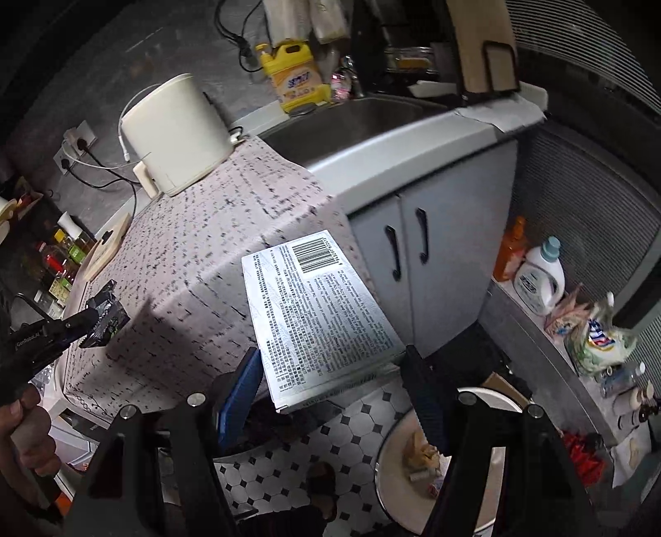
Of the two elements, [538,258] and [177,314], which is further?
[538,258]

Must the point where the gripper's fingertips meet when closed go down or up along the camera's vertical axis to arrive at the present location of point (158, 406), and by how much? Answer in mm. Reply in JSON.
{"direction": "down", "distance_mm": 202}

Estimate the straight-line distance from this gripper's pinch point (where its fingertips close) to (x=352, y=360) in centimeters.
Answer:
2.2

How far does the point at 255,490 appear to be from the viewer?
0.84 m

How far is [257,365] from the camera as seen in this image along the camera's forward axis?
4.20 inches

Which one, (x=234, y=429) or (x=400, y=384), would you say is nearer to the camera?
(x=234, y=429)

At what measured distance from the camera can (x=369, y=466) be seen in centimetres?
81.2

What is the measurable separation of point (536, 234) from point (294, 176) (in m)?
0.69

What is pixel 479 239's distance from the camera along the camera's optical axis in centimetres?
50.9

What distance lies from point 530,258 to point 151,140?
0.98 m

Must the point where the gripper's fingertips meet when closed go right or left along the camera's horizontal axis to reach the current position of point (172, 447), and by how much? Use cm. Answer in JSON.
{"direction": "left", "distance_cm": 4.4}

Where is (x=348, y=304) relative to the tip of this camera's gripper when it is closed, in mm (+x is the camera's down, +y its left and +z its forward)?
(-26, -8, 0)

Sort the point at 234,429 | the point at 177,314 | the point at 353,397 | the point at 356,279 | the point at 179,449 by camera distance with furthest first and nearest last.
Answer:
the point at 353,397
the point at 177,314
the point at 356,279
the point at 234,429
the point at 179,449

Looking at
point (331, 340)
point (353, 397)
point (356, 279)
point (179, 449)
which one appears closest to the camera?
point (179, 449)

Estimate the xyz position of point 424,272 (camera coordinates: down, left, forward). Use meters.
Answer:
(-0.021, -0.189, 0.491)

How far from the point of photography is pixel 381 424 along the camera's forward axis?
90.9cm

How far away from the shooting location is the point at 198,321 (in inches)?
11.88

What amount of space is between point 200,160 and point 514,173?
0.69m

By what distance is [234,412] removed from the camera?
0.07 m

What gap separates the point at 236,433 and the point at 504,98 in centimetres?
65.5

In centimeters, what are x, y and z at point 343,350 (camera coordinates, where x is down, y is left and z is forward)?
(3.0, -0.6, 11.3)

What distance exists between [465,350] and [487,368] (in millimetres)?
128

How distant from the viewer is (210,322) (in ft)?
1.02

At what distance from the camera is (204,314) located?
0.986 ft

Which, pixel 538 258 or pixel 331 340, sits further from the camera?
pixel 538 258

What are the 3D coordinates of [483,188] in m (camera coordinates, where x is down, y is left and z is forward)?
(-0.179, -0.291, 0.397)

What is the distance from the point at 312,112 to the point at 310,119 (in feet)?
0.07
